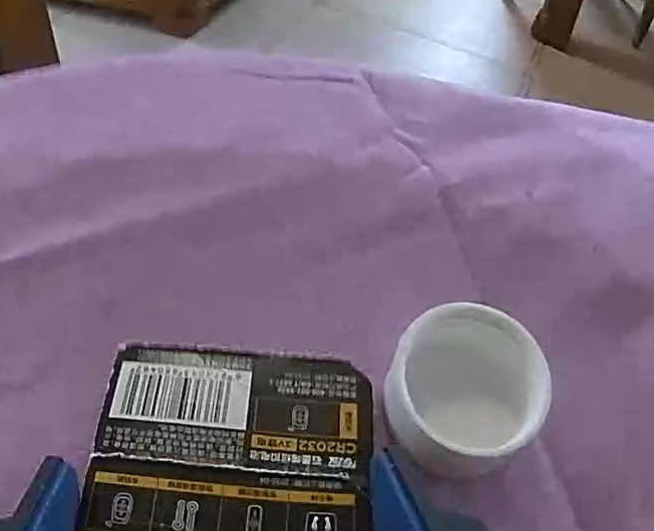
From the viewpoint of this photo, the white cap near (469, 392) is 5.6 inches away.
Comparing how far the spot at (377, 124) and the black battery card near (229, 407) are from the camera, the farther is the spot at (377, 124).
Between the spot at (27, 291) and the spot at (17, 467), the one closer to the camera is the spot at (17, 467).
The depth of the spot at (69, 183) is 7.0 inches.
